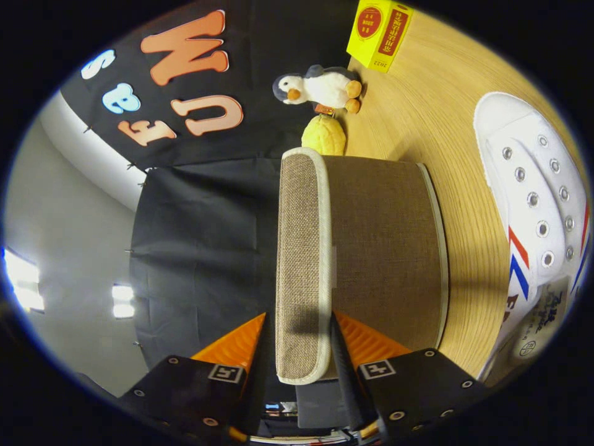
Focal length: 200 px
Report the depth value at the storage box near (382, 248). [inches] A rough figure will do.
approx. 7 inches

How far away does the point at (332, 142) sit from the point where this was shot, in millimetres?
approx. 489 millimetres

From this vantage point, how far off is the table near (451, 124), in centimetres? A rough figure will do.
approx. 15 centimetres

